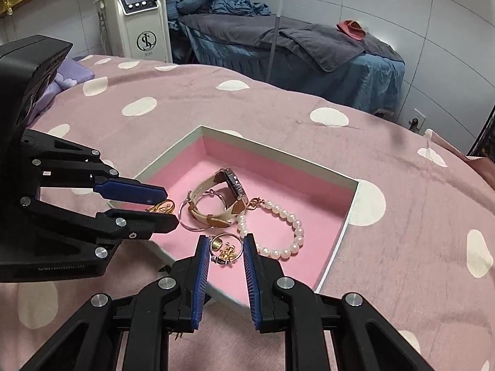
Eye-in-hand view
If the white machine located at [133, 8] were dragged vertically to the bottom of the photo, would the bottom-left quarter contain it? yes
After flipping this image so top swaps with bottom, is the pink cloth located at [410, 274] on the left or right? right
